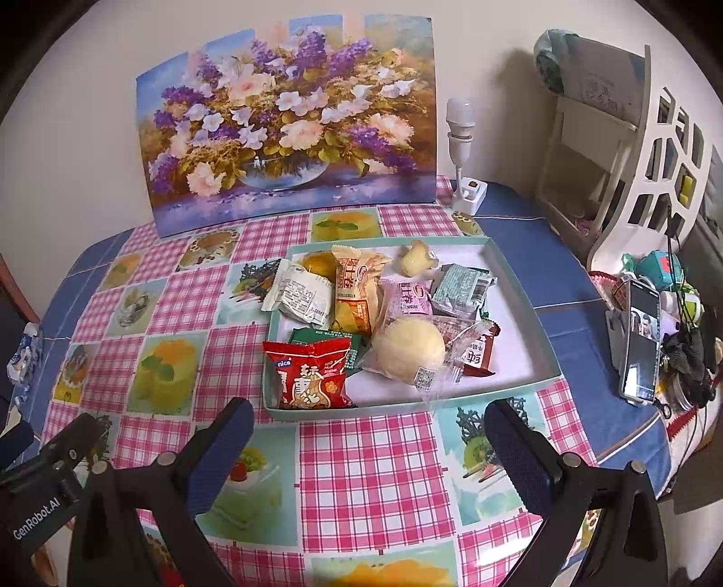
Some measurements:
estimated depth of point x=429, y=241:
14.9 inches
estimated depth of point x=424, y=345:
8.4 inches
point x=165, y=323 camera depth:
12.9 inches
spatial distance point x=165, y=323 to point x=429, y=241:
15.8 inches
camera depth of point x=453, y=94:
16.6 inches
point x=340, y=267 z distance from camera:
11.1 inches
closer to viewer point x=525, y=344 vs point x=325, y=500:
Point x=325, y=500
